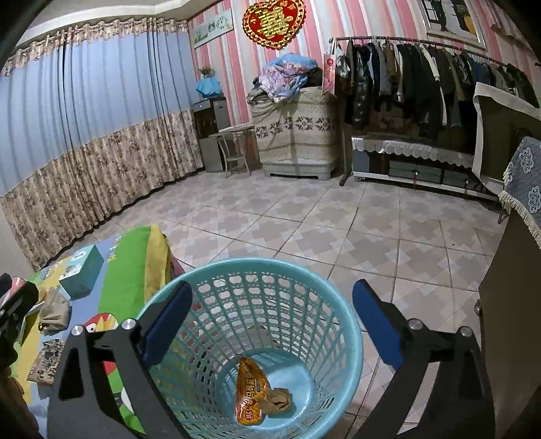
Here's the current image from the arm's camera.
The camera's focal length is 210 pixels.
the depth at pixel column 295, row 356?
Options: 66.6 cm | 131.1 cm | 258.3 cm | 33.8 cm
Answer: 33.8 cm
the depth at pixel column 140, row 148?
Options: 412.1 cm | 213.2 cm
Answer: 213.2 cm
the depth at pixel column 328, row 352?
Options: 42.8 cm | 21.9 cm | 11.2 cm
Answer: 21.9 cm
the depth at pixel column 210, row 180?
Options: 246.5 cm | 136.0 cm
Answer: 246.5 cm
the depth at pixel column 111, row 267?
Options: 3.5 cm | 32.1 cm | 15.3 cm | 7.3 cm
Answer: 32.1 cm
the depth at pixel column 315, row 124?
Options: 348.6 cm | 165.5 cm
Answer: 165.5 cm
